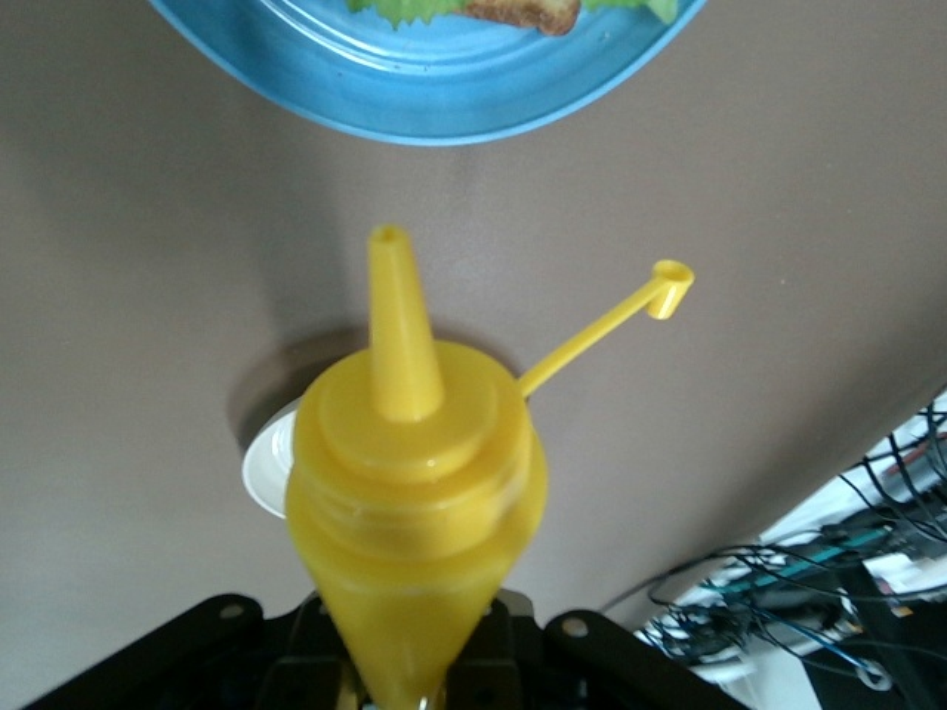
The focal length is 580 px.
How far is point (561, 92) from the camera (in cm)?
21.9
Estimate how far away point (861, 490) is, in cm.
59.5
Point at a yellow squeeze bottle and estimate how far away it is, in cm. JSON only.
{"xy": [416, 488], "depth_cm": 8.3}
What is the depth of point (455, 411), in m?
0.089
